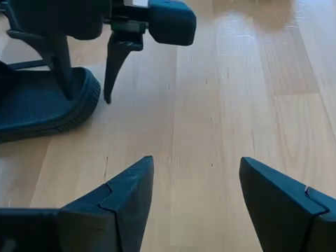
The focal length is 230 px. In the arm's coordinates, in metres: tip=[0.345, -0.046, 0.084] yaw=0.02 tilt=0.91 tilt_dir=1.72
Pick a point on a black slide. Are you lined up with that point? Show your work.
Black slide: at (9, 105)
Going straight down, the gripper lands at: (204, 210)
Error right in the picture ≈ -0.223 m
Error up in the picture ≈ 0.125 m
Picture right, in the arm's axes = (cos(yaw), sin(yaw)) = (cos(0.02), sin(0.02)) = (1.000, 0.020)
Picture up, in the arm's axes = (-sin(yaw), cos(yaw)) = (-0.020, 1.000)
Move = error right × picture right + error up × picture up = -0.223 × (1.000, 0.020) + 0.125 × (-0.020, 1.000) = (-0.226, 0.121) m
Goal = tip + move = (0.345, -0.046) + (-0.226, 0.121) = (0.119, 0.075) m
Distance to move = √((-0.226)² + 0.121²) = 0.256 m
Lined up (within 0.02 m)? 0.256 ≥ 0.02, so no
